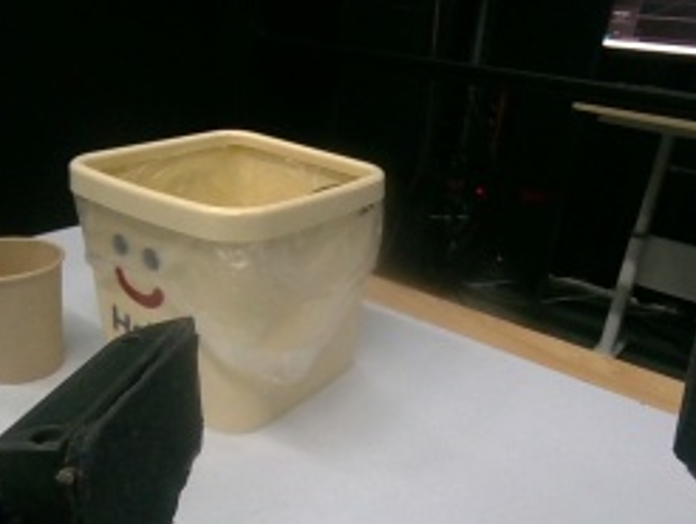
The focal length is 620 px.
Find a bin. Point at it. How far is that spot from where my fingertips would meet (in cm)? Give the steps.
Where the fingertips would meet: at (426, 361), depth ~ 11.2 cm
Bin: at (230, 216), depth ~ 31.6 cm
Forward = object depth - fingertip depth = 31.6 - 11.2 = 20.4 cm
Right of the fingertips ~ -8.5 cm
Down from the fingertips ~ -6.2 cm
Distance = sqrt(forward**2 + right**2 + down**2) = sqrt(20.4**2 + (-8.5)**2 + (-6.2)**2) = 23.0 cm
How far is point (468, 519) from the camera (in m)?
0.344
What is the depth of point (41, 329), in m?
0.405
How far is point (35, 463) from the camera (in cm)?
6.2
